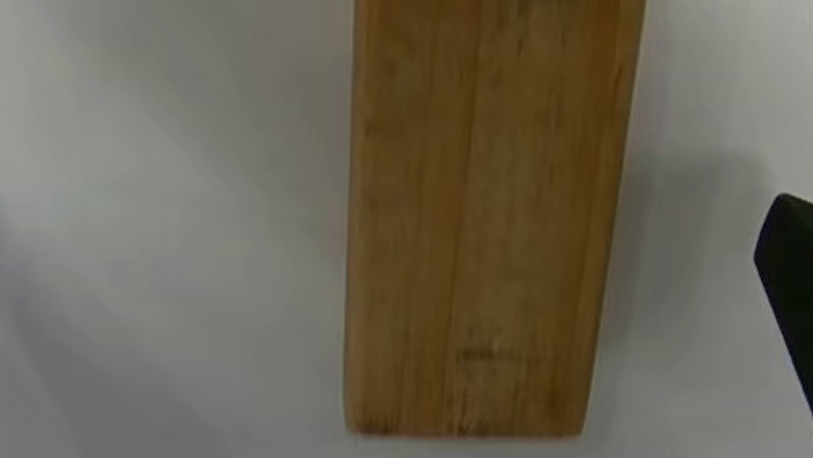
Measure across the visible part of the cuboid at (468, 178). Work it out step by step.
Actual span ≈ 3.2 cm
Edge pixels: (349, 175), (619, 183)
Apparent span = √((619 − 349)² + (183 − 175)²) = 270 px
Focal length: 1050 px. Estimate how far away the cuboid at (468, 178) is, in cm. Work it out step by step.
Distance = focal length × actual span / apparent span = 1050 × 3.2 / 270 = 12.4 cm
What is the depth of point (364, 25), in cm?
11.8
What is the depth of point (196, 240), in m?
0.148
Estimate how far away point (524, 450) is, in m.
0.161
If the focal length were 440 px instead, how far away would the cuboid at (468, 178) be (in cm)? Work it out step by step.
Distance = focal length × actual span / apparent span = 440 × 3.2 / 270 = 5.2 cm
